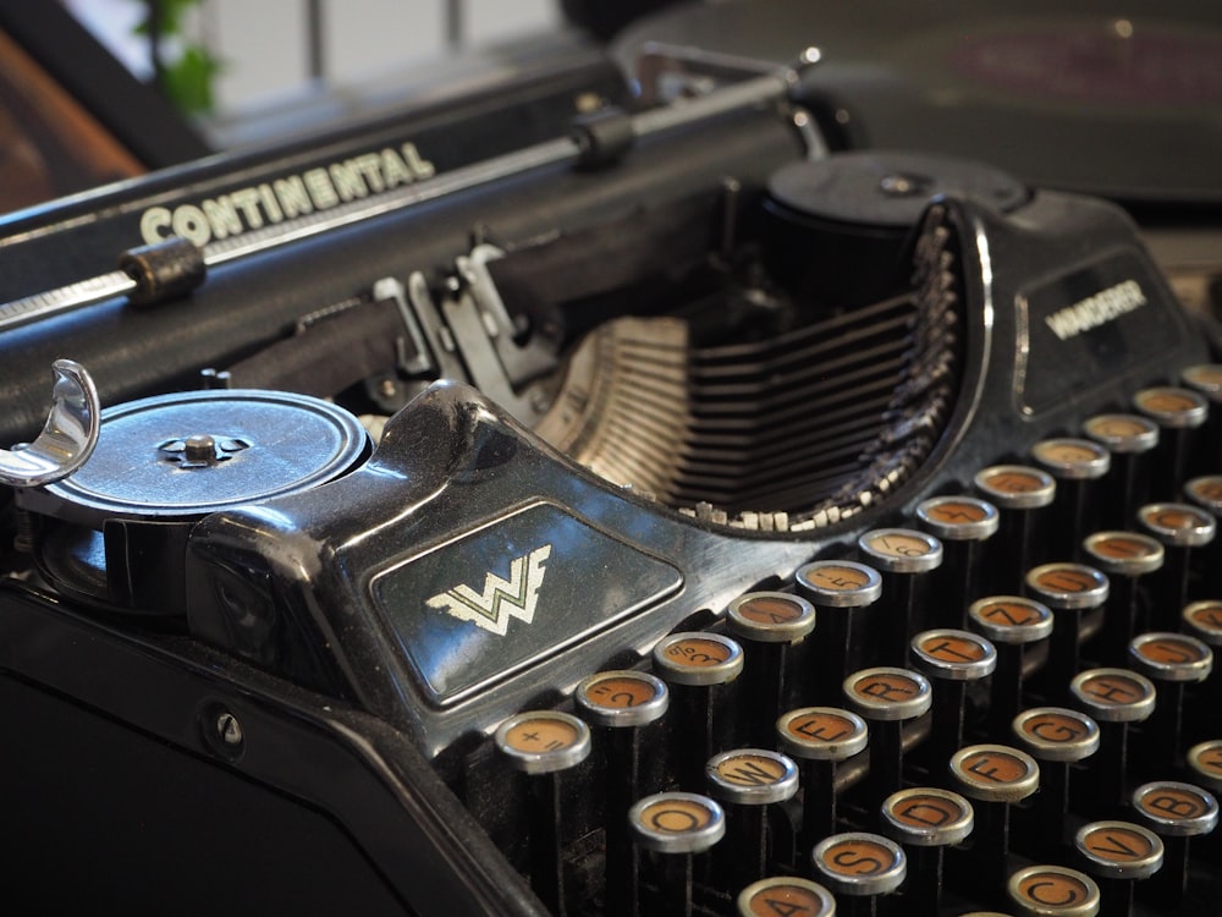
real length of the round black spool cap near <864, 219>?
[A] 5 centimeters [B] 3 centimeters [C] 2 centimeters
A
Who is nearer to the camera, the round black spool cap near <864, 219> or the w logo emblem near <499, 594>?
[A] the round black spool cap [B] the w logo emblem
B
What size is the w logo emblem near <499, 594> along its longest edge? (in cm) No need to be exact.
2 centimeters
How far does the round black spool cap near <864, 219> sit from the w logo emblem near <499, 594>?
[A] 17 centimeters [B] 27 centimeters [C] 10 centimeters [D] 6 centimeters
A
